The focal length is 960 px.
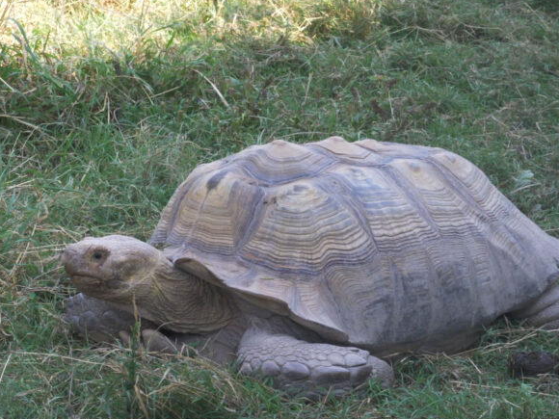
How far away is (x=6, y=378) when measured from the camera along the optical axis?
2754mm

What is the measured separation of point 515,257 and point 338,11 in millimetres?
2938

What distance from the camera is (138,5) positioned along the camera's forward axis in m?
5.63

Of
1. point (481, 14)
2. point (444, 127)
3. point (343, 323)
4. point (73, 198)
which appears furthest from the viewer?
point (481, 14)

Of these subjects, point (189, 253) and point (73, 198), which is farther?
point (73, 198)

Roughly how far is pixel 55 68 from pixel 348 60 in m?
1.62

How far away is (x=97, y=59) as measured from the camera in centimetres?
472

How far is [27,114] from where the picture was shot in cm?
439

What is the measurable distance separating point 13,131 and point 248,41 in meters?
1.57

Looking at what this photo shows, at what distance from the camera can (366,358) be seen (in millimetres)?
2692

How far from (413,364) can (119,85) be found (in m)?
2.40

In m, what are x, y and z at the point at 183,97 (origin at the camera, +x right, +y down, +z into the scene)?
(-0.48, -0.55, 4.81)

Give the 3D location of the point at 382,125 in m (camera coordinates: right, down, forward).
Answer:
(0.50, -0.41, 4.65)

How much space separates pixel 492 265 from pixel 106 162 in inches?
76.0

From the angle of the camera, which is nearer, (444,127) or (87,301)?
(87,301)

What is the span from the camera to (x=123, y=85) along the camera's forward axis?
4.73 m

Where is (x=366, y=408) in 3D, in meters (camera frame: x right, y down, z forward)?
(0.23, 0.54, 2.58)

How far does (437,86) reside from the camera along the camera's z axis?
202 inches

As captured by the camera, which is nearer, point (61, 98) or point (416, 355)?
point (416, 355)

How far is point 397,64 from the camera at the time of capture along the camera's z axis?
5394mm

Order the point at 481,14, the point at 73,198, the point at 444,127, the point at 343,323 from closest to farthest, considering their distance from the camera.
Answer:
the point at 343,323, the point at 73,198, the point at 444,127, the point at 481,14

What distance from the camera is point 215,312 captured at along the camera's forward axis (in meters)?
2.93

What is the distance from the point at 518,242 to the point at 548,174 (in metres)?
1.16
